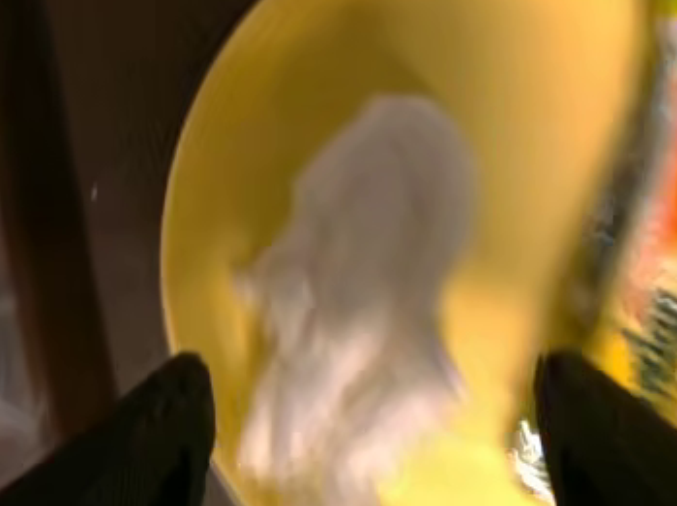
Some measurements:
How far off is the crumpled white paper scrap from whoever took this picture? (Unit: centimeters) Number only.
14.7
